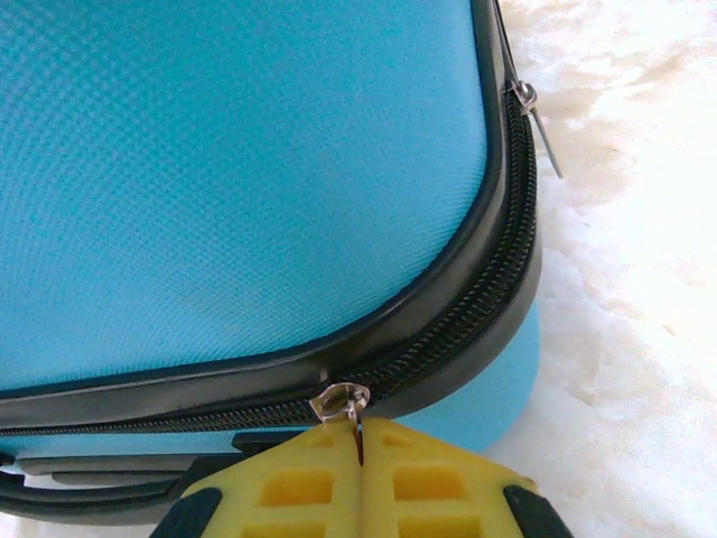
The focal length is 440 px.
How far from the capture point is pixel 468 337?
8.9 cm

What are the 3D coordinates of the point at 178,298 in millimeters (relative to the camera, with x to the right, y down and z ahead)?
(-32, 4, 77)

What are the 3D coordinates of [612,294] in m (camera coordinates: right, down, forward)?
(0.111, 0.009, 0.192)

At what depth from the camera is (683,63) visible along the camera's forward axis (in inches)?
10.39

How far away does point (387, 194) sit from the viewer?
2.94 inches

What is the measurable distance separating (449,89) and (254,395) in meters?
0.070

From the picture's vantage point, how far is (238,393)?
0.091 meters

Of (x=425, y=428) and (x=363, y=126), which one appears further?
(x=425, y=428)

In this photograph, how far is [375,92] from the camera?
65mm

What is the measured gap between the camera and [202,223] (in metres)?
0.068

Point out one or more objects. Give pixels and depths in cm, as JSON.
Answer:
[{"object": "suitcase", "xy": [223, 168], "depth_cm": 6.3}]

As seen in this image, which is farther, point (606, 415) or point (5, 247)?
point (606, 415)

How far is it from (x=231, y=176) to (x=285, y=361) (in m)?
0.038

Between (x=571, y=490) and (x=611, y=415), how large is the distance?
32 mm

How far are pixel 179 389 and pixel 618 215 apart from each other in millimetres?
213

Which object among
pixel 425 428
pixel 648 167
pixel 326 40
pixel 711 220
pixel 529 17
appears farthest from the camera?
pixel 529 17

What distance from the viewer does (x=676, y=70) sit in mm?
263

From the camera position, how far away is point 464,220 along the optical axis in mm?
88
